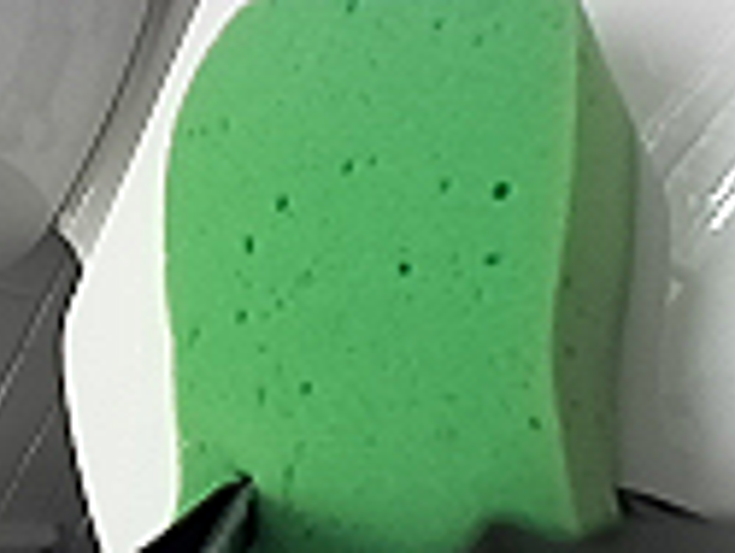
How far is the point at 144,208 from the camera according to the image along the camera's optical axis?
11.72 inches

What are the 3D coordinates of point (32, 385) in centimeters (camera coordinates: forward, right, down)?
(67.0, -45.7, 14.8)

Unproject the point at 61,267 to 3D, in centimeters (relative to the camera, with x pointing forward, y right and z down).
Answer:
(61.2, -37.8, -1.1)

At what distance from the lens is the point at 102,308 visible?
30.2 centimetres

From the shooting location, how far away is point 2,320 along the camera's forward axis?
23.45 inches

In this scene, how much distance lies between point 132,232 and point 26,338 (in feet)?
1.492

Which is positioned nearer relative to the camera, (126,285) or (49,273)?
(126,285)

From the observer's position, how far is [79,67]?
0.902ft

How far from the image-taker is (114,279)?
30.2cm

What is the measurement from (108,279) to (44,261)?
371 mm

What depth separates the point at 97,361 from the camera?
292 millimetres

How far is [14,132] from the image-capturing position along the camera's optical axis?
0.275 metres

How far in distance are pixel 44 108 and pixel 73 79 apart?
0.076 ft

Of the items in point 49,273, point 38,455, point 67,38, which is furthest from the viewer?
point 38,455

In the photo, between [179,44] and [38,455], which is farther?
[38,455]

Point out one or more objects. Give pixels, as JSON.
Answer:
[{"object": "sponge", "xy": [391, 279]}, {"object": "lid", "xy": [126, 385]}]

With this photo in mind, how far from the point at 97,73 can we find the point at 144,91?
0.026m

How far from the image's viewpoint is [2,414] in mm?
664
